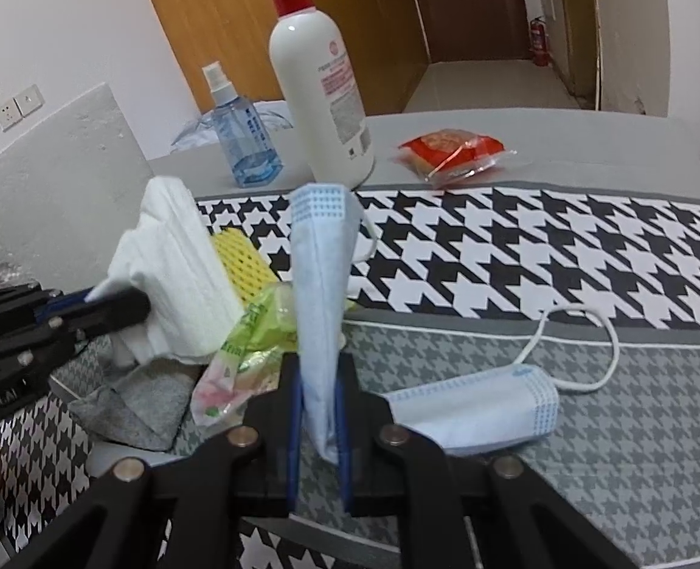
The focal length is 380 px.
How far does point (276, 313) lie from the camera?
159 millimetres

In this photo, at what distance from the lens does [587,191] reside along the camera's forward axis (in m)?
0.223

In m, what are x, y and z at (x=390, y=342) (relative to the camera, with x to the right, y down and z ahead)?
(0.020, 0.029, 0.183)

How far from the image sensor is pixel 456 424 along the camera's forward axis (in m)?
0.121

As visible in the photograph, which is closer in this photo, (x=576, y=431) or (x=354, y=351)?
(x=576, y=431)

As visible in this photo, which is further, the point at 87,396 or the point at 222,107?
the point at 222,107

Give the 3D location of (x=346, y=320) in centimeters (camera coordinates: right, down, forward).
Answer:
(-0.2, 1.9, 20.0)

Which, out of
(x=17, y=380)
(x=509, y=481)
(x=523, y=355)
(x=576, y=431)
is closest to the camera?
(x=509, y=481)

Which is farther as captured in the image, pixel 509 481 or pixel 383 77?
pixel 383 77

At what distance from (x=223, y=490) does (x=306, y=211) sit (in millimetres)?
90

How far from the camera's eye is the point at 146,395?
0.556 ft

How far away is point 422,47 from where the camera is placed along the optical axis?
9.675 ft

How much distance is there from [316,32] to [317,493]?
27.0 cm

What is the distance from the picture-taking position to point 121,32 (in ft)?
3.251

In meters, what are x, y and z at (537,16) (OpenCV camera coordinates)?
(1.801, -2.395, 2.421)

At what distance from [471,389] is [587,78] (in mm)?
2759

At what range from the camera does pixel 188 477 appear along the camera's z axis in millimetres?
63

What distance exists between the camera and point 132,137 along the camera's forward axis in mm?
264

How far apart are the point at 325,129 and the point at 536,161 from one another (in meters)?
0.169

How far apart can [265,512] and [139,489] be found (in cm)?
2.7

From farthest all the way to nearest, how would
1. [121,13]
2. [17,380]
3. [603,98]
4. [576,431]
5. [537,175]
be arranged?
[603,98] > [121,13] > [537,175] > [576,431] > [17,380]

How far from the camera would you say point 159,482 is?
2.55 inches

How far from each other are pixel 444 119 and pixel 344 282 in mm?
308
